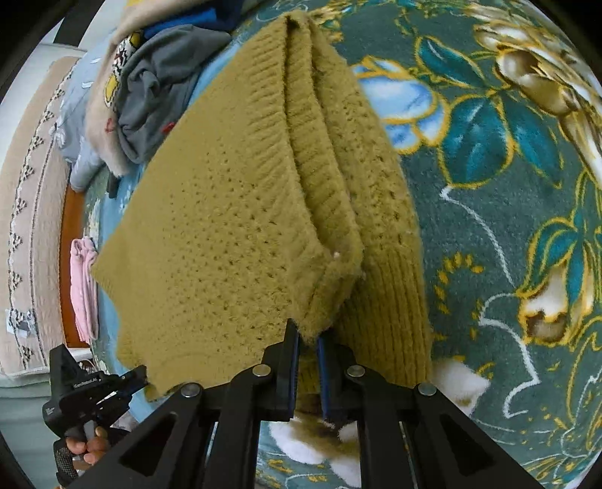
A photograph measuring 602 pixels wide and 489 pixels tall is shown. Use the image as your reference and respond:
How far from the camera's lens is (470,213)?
8.9 cm

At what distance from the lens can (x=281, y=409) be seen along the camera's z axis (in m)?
0.066

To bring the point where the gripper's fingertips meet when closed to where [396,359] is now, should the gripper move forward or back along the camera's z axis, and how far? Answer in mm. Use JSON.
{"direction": "back", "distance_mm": 31}

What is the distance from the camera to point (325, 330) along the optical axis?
10.7cm

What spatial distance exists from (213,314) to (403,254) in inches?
5.25

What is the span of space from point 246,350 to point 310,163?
120mm

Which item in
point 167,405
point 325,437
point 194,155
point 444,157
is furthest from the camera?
point 194,155

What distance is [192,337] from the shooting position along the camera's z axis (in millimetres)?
176

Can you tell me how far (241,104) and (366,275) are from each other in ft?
0.467

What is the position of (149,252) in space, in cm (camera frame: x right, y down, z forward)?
(-17.0, -1.3, 21.1)

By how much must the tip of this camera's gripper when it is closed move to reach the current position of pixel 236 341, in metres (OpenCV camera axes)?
(-0.048, 0.016, 0.018)

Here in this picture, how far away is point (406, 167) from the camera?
0.343 feet

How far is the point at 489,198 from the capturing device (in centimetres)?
8.3

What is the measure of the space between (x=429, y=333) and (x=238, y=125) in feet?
0.557

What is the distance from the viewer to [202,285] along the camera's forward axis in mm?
162

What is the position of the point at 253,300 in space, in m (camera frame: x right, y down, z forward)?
(-0.032, 0.021, 0.137)

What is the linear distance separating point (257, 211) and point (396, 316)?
9.4 cm

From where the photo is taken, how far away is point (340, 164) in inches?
4.26

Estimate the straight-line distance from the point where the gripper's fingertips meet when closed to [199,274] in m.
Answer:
0.094

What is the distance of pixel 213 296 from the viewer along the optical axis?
156mm

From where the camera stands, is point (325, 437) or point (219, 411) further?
point (325, 437)

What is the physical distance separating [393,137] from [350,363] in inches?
4.53

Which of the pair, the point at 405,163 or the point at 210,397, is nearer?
the point at 210,397

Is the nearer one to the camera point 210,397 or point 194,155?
point 210,397

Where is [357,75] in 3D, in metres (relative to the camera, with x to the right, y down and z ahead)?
(0.035, -0.129, 0.115)

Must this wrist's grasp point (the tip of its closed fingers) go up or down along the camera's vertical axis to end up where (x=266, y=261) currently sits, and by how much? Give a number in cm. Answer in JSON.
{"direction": "up", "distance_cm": 3.8}

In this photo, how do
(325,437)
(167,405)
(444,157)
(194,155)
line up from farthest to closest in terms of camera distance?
(194,155) → (325,437) → (444,157) → (167,405)
